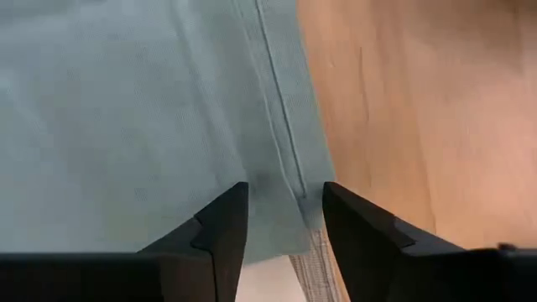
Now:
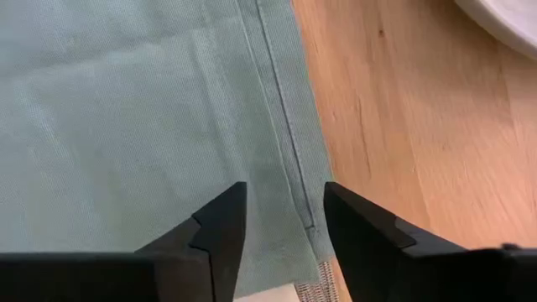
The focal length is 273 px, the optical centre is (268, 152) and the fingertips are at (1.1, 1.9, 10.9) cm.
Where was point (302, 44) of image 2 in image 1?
out of view
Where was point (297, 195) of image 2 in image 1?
[289, 167]
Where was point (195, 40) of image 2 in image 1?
out of view
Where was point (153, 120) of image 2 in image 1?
[133, 84]
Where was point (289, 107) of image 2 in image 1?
[281, 74]
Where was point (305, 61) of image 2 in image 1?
[298, 17]
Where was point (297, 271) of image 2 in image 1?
[289, 243]
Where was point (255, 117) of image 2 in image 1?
[243, 85]
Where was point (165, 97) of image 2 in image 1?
[144, 56]
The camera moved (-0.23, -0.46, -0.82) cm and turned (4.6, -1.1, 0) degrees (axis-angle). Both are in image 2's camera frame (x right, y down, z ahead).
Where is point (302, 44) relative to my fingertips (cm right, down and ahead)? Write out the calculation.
In image 1: out of view, so can't triangulate
Depth ≈ 12.1 cm
Right of the camera = (x - centre x) · depth / focal length = (302 - 268) · 12.1 / 273 = 1.5 cm
Down from the camera = (y - centre y) · depth / focal length = (44 - 152) · 12.1 / 273 = -4.8 cm
From the fingertips = (right, down, depth) - fingertips = (1.5, -4.8, 12.1) - (1.1, 1.9, 10.9) = (0.4, -6.7, 1.2) cm
If I closed now, would that point be between the fingertips? no
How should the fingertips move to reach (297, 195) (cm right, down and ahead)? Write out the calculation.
In image 1: (289, 167)
Lens distortion: small
Without the rotation = (289, 167) rotated by (-4.6, 1.1, 0) degrees = (294, 189)
Disparity in y = 189 - 195 = -6 px, too small to triangulate
Depth ≈ 12.7 cm
Right of the camera = (x - centre x) · depth / focal length = (297 - 268) · 12.7 / 273 = 1.3 cm
Down from the camera = (y - centre y) · depth / focal length = (195 - 152) · 12.7 / 273 = 2.0 cm
From the fingertips = (right, down, depth) - fingertips = (1.3, 2.0, 12.7) - (1.1, 1.9, 10.9) = (0.2, 0.1, 1.8) cm
If I closed now, would that point be between the fingertips? no
